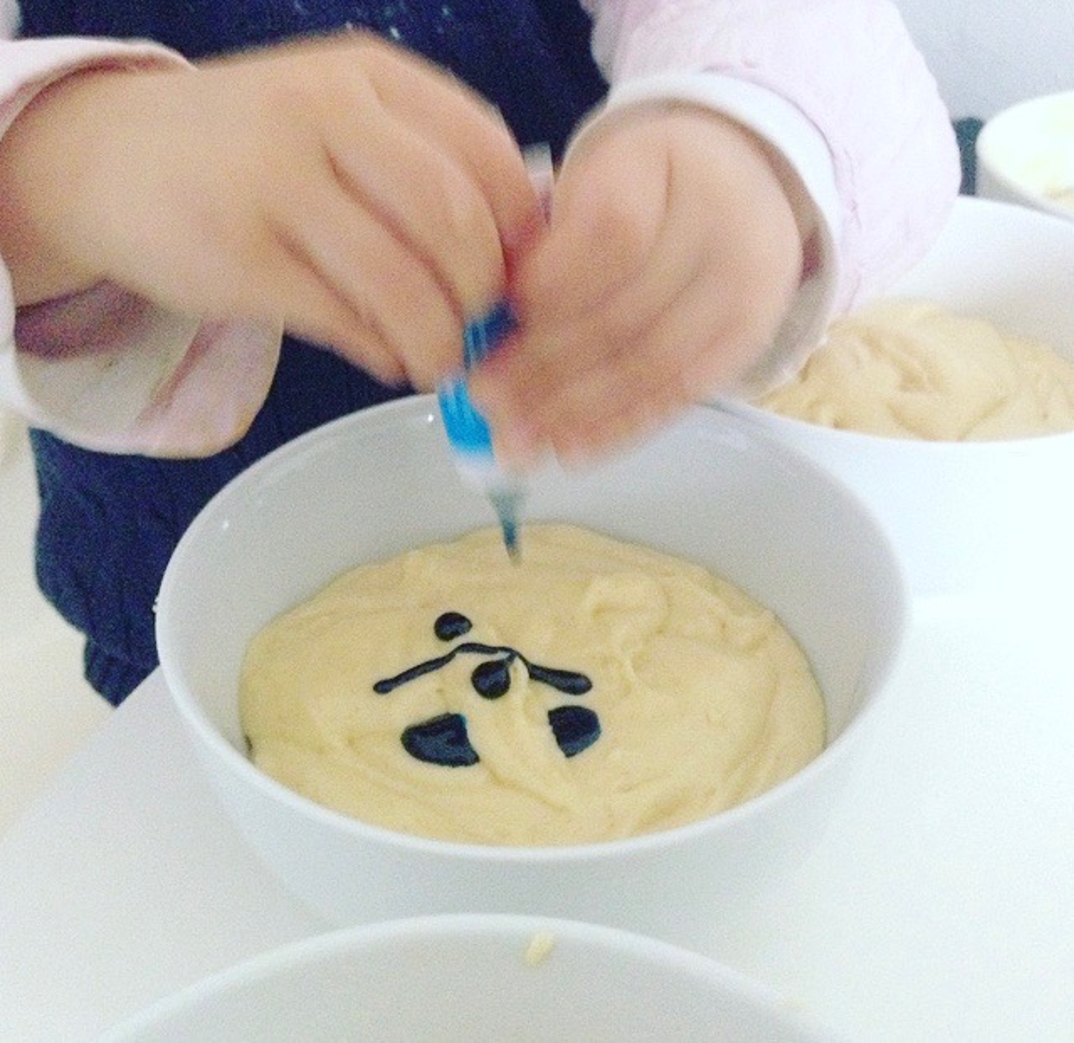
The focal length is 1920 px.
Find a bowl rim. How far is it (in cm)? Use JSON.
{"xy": [565, 849], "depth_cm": 34.6}
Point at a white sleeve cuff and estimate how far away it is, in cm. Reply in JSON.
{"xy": [797, 180], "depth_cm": 41.2}
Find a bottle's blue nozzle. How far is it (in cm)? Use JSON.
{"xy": [476, 427], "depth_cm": 38.3}
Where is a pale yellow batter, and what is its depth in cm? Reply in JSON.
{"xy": [563, 615], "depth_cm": 44.7}
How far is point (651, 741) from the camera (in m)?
0.410
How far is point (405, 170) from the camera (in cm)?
34.5
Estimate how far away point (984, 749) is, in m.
0.427
